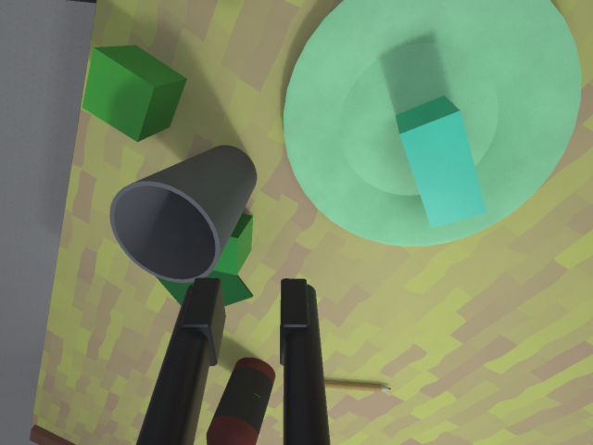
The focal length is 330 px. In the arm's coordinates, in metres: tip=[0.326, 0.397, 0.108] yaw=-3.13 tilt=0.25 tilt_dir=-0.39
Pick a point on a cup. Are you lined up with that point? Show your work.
Cup: pixel (175, 222)
Going straight down, the gripper lands at: (325, 141)
Error right in the picture ~ -0.111 m
Error up in the picture ~ -0.060 m
Picture right, in the arm's axes = (cos(yaw), sin(yaw)) = (cos(-3.13), sin(-3.13)) = (-1.000, -0.012)
Picture up, in the arm's axes = (-sin(yaw), cos(yaw)) = (0.012, -1.000)
Move = error right * picture right + error up * picture up = -0.111 * (-1.000, -0.012) + (-0.060) * (0.012, -1.000) = (0.110, 0.061) m
Target = tip + move = (0.326, 0.397) + (0.110, 0.061) = (0.436, 0.458) m
Distance to move = sqrt(0.110**2 + 0.061**2) = 0.126 m
Lined up (within 0.02 m)? 0.126 >= 0.02, so no
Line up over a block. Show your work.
Block: pixel (441, 161)
Going straight down, the gripper lands at: (325, 141)
Error right in the picture ~ 0.079 m
Error up in the picture ~ 0.009 m, ignoring height (the point only appears below the landing spot because of the viewpoint)
Picture right, in the arm's axes = (cos(yaw), sin(yaw)) = (cos(-3.13), sin(-3.13)) = (-1.000, -0.012)
Picture up, in the arm's axes = (-sin(yaw), cos(yaw)) = (0.012, -1.000)
Move = error right * picture right + error up * picture up = 0.079 * (-1.000, -0.012) + 0.009 * (0.012, -1.000) = (-0.079, -0.010) m
Target = tip + move = (0.326, 0.397) + (-0.079, -0.010) = (0.247, 0.387) m
Distance to move = sqrt((-0.079)**2 + (-0.010)**2) = 0.080 m
Lined up before moving (within 0.02 m)? 0.080 >= 0.02, so no
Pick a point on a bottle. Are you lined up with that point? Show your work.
Bottle: pixel (242, 404)
Going straight down, the gripper lands at: (325, 141)
Error right in the picture ~ -0.067 m
Error up in the picture ~ -0.297 m
Picture right, in the arm's axes = (cos(yaw), sin(yaw)) = (cos(-3.13), sin(-3.13)) = (-1.000, -0.012)
Picture up, in the arm's axes = (-sin(yaw), cos(yaw)) = (0.012, -1.000)
Move = error right * picture right + error up * picture up = -0.067 * (-1.000, -0.012) + (-0.297) * (0.012, -1.000) = (0.063, 0.298) m
Target = tip + move = (0.326, 0.397) + (0.063, 0.298) = (0.389, 0.695) m
Distance to move = sqrt(0.063**2 + 0.298**2) = 0.305 m
Lined up (within 0.02 m)? 0.305 >= 0.02, so no
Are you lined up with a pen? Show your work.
Pen: pixel (356, 386)
Going straight down, the gripper lands at: (325, 141)
Error right in the picture ~ 0.061 m
Error up in the picture ~ -0.302 m
Picture right, in the arm's axes = (cos(yaw), sin(yaw)) = (cos(-3.13), sin(-3.13)) = (-1.000, -0.012)
Picture up, in the arm's axes = (-sin(yaw), cos(yaw)) = (0.012, -1.000)
Move = error right * picture right + error up * picture up = 0.061 * (-1.000, -0.012) + (-0.302) * (0.012, -1.000) = (-0.065, 0.301) m
Target = tip + move = (0.326, 0.397) + (-0.065, 0.301) = (0.261, 0.698) m
Distance to move = sqrt((-0.065)**2 + 0.301**2) = 0.308 m
Lined up (within 0.02 m)? 0.308 >= 0.02, so no
